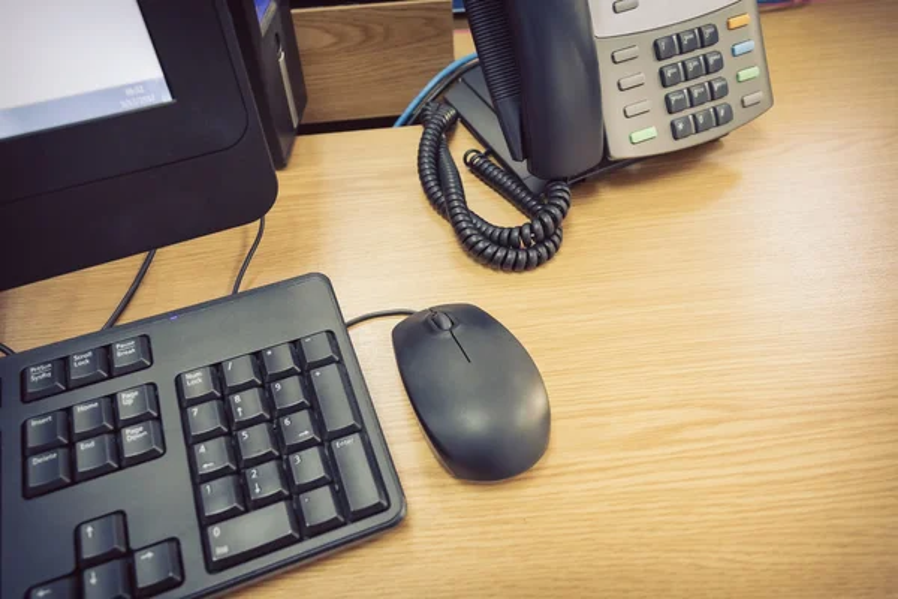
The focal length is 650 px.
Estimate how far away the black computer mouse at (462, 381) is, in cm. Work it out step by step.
Edge pixels: (435, 306), (519, 474)
Real size ≈ 9.9 cm
Apparent size = √((519 − 435)² + (474 − 306)²) = 188 px
Distance from the camera = focal length × real size ÷ apparent size = 650 × 9.9 ÷ 188 = 34.2 cm
